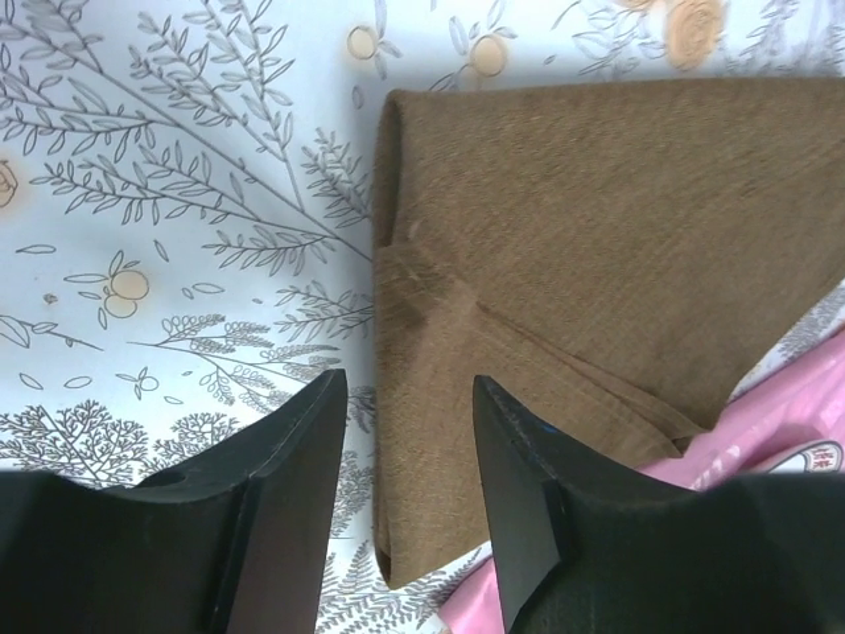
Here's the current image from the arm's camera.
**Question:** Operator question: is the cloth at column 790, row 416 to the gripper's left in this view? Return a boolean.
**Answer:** False

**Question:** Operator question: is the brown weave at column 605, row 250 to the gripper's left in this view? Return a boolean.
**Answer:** False

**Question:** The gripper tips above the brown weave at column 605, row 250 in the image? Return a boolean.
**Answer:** False

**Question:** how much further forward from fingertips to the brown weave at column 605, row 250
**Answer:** 3.3 in

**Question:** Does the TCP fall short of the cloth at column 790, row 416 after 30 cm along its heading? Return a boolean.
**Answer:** False

